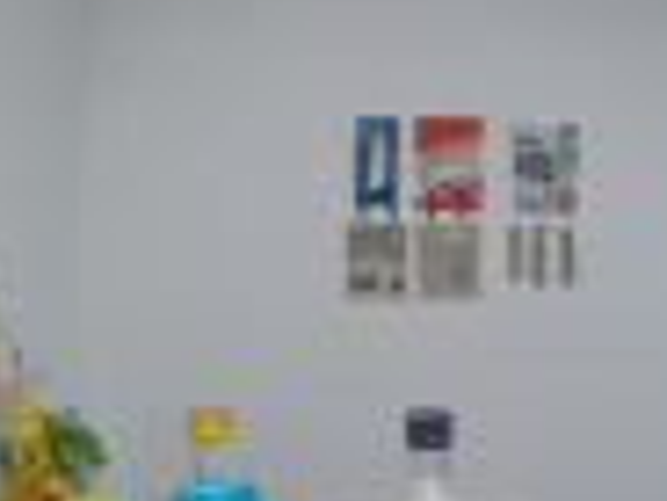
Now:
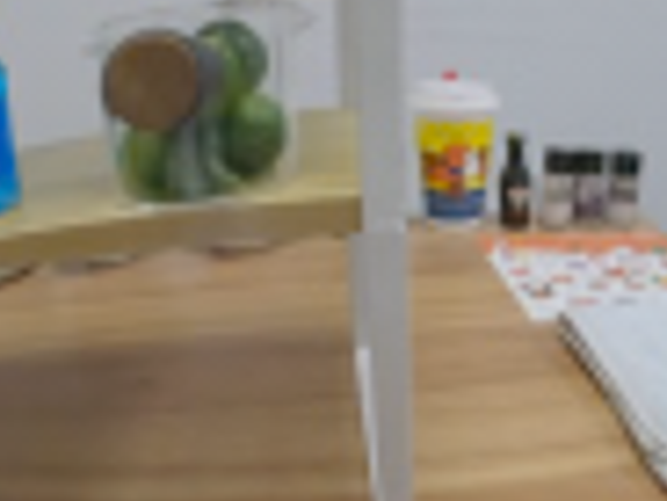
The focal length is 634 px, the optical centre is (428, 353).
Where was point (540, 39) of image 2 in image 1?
[652, 351]
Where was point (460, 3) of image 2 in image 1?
[579, 317]
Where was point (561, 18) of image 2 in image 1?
out of view
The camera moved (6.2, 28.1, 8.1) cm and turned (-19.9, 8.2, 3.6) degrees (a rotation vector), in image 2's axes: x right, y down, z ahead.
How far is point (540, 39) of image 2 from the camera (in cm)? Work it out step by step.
In image 1: (652, 351)
Lens distortion: too large to triangulate
Estimated depth ≈ 183.9 cm
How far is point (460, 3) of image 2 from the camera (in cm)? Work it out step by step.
In image 1: (579, 317)
Lens distortion: too large to triangulate
Estimated depth ≈ 174.8 cm
